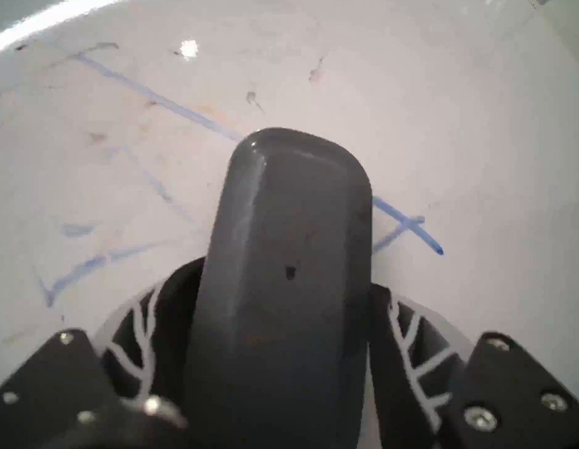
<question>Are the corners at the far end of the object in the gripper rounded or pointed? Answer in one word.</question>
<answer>Rounded</answer>
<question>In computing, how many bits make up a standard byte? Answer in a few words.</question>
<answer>Eight bits</answer>
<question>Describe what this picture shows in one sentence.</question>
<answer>A dark grey, rounded object is held between black gripper fingers in front of a pale, glossy surface with blue marker lines.</answer>
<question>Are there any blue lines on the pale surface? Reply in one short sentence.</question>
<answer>Yes, there are blue lines on it.</answer>
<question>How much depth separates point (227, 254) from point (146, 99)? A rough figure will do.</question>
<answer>around 31 mm</answer>
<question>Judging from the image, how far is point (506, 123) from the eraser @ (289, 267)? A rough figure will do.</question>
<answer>around 218 mm</answer>
